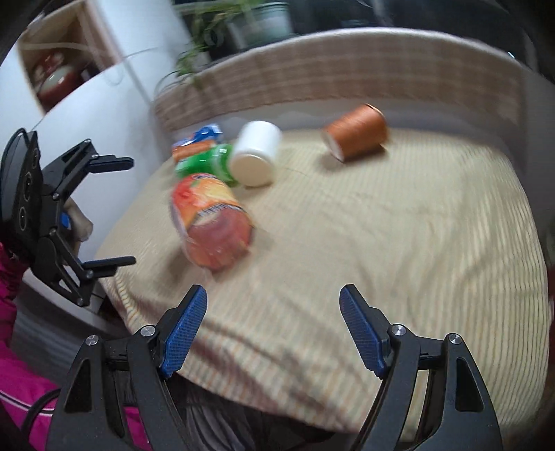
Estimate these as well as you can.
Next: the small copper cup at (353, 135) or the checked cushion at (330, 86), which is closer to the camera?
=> The small copper cup.
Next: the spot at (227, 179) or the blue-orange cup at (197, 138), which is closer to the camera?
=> The spot at (227, 179).
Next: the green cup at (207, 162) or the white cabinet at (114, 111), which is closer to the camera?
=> The green cup.
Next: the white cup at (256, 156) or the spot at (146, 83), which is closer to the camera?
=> The white cup at (256, 156).
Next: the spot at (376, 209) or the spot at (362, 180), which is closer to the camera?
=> The spot at (376, 209).
